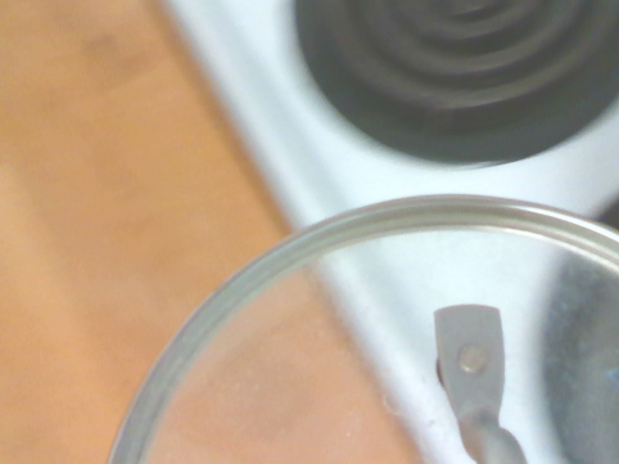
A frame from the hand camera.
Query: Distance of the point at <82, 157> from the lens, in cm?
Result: 37.7cm
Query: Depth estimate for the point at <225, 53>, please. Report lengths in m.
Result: 0.392m
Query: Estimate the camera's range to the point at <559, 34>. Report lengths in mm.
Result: 369mm
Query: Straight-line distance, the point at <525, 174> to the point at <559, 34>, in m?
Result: 0.069m
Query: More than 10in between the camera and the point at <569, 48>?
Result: yes
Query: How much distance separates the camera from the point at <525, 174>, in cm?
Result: 36.5cm
